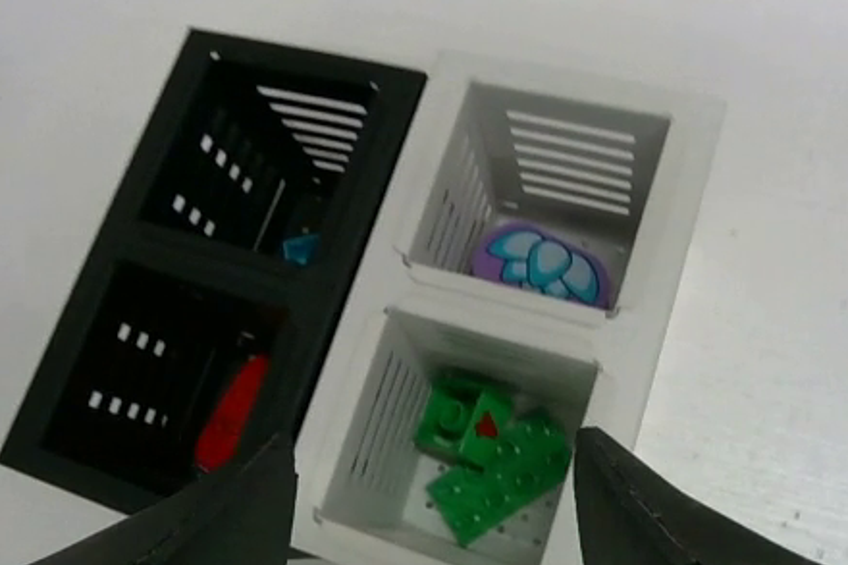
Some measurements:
(1) Pushing it toward the image centre, which direction does the black bin @ (178, 132) go: left or right?
Solution: right
(2) The black bin @ (178, 132) gets reached by a sideways scan starting at the image centre if the scan goes which way, right or left?
Solution: left
